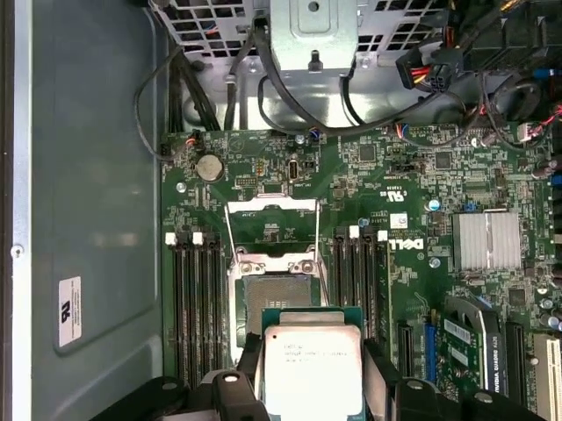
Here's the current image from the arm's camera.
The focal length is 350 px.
How much distance separates the camera from the heatsink at (486, 239)? 257 millimeters
What is the depth value of the open socket at (274, 295)? 269 millimeters
Of the cpu at (312, 352) and the point at (185, 99), which sits deeper in the scene? the point at (185, 99)
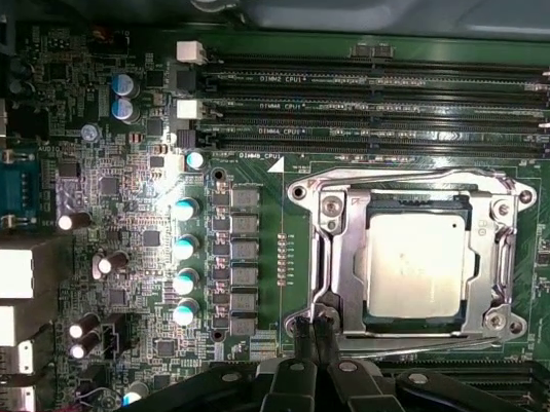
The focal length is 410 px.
How much distance separates the camera from the flat silvery-grey square cpu at (416, 259)? 160 millimeters
What is the depth value of the point at (250, 394)? 102 millimeters
